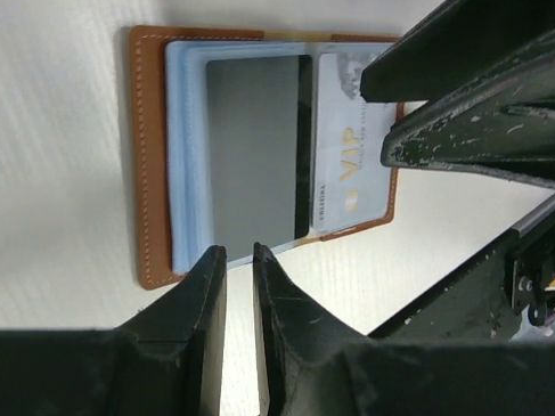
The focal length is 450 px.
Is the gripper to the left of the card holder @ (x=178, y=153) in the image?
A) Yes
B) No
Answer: B)
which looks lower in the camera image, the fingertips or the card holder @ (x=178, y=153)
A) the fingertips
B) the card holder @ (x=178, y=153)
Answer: A)
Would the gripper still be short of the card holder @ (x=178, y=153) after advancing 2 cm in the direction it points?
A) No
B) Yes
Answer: B)
